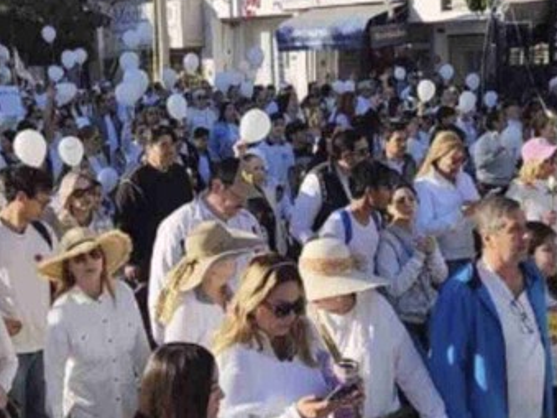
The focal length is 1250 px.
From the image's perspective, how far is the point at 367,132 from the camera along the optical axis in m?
11.7

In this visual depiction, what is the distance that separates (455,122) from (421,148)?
131 centimetres

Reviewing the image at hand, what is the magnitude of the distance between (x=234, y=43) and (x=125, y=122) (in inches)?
866

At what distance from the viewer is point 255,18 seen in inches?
1401

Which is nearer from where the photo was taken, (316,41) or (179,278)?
(179,278)

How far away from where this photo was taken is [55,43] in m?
36.3

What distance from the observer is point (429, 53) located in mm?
30654

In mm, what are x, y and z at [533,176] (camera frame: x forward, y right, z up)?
(7497, 1536, 193)

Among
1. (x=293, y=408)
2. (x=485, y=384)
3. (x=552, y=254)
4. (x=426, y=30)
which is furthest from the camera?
(x=426, y=30)

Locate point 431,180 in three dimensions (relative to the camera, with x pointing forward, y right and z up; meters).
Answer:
(7.17, 0.88, 0.17)

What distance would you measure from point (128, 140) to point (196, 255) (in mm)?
9478

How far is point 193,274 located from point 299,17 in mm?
28699

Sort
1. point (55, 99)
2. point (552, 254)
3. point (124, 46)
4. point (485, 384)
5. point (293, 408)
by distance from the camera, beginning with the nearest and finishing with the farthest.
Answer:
1. point (293, 408)
2. point (485, 384)
3. point (552, 254)
4. point (55, 99)
5. point (124, 46)

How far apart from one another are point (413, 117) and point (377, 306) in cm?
915

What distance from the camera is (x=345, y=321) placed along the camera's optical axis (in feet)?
14.4

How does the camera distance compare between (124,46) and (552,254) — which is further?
(124,46)

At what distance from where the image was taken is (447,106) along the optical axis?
44.9ft

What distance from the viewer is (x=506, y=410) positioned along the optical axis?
437 centimetres

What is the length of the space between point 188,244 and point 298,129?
797 cm

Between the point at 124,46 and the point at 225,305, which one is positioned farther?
the point at 124,46

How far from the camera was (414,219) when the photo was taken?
664 centimetres

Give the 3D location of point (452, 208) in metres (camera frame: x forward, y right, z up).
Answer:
(7.13, 1.00, 0.00)

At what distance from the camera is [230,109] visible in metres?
15.3
